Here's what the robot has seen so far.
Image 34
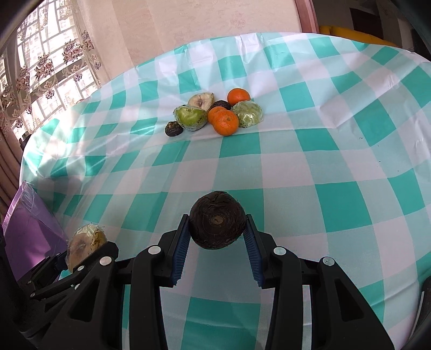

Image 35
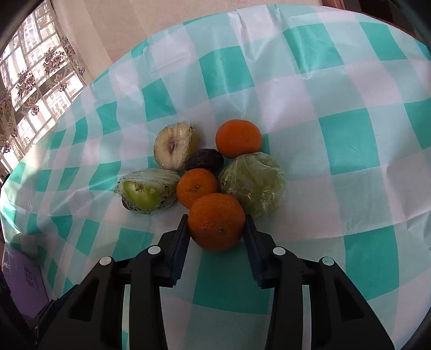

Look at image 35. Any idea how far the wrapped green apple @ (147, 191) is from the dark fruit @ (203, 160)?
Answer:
2.4 inches
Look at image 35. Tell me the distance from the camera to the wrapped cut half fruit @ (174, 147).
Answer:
7.5 inches
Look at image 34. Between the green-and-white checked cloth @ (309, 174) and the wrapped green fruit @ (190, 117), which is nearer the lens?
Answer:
The green-and-white checked cloth
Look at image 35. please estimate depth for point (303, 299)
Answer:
3.1 inches
